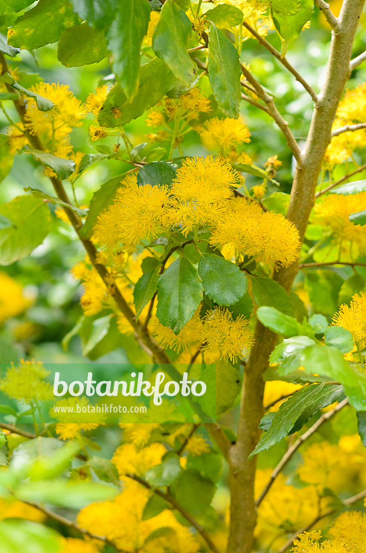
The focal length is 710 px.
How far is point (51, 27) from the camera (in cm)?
30.8
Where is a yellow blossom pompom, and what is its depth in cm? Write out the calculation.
Position in the image: (225, 336)
Edge pixels: (205, 316), (245, 354)
Size in pixels = √((245 − 205)² + (354 − 316)²) = 55 px
Physical size ≈ 2.5 cm
Depth = focal length × physical size ÷ size in pixels = 710 × 2.5 ÷ 55 = 32.3 cm
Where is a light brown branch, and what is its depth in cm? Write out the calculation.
Position in the image: (297, 446)
Edge pixels: (255, 504), (346, 397)
Size in pixels = √((346 − 255)² + (504 − 397)²) = 140 px
Physical size ≈ 7.7 cm
Depth = focal length × physical size ÷ size in pixels = 710 × 7.7 ÷ 140 = 39.0 cm
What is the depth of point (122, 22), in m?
0.262
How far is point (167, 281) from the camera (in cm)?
31.3
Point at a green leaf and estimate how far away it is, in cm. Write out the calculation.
Position in the image: (297, 412)
Edge pixels: (248, 458), (338, 385)
Size in pixels = √((338 − 248)² + (458 − 385)²) = 116 px
Physical size ≈ 4.8 cm
Depth = focal length × physical size ÷ size in pixels = 710 × 4.8 ÷ 116 = 29.4 cm
